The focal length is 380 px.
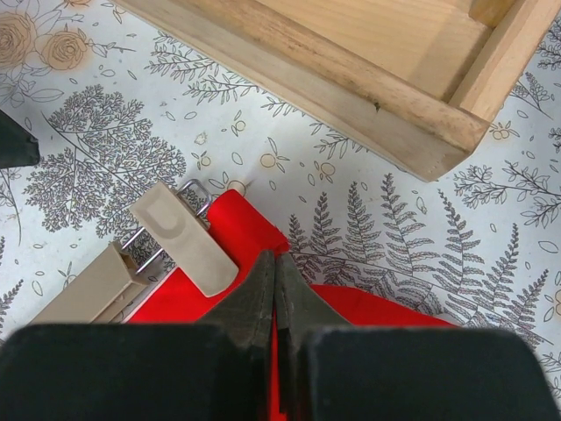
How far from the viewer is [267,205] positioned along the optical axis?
0.696 ft

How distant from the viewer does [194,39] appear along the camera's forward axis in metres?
0.214

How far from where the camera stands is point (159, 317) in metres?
0.173

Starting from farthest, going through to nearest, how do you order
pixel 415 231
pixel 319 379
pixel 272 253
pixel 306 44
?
1. pixel 415 231
2. pixel 306 44
3. pixel 272 253
4. pixel 319 379

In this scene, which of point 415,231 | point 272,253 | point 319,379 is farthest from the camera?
point 415,231

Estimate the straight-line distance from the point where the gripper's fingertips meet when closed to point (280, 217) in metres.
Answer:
0.063

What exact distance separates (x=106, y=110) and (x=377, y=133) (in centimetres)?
15.8

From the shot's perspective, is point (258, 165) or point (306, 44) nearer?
point (306, 44)

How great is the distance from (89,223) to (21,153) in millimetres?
57

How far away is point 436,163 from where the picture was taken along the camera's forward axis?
18.0 cm

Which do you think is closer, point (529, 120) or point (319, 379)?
point (319, 379)

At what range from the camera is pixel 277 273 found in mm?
119

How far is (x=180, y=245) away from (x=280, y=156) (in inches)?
3.16

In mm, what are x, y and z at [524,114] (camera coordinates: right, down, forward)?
(137, -54, 213)

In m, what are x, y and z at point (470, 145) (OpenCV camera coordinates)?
(0.078, -0.027, 0.157)

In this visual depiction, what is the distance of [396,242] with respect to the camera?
0.673ft

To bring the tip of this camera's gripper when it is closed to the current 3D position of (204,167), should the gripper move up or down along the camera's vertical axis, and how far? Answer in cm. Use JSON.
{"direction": "up", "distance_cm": 4.4}

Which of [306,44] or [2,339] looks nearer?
[306,44]

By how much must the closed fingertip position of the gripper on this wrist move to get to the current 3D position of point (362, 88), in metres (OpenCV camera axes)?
(0.037, -0.072, 0.015)

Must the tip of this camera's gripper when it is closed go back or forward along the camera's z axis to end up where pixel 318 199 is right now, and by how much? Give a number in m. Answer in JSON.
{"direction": "forward", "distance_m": 0.062}

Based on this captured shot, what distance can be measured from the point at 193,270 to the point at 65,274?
94 millimetres

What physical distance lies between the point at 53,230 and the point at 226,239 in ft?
0.391

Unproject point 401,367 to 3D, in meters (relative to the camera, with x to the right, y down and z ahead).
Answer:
(0.010, 0.013, 0.032)

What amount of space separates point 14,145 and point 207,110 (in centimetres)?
9.8

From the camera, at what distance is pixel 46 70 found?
0.233 m

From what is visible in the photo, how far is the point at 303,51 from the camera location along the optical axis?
6.63 inches

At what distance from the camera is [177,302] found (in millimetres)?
176
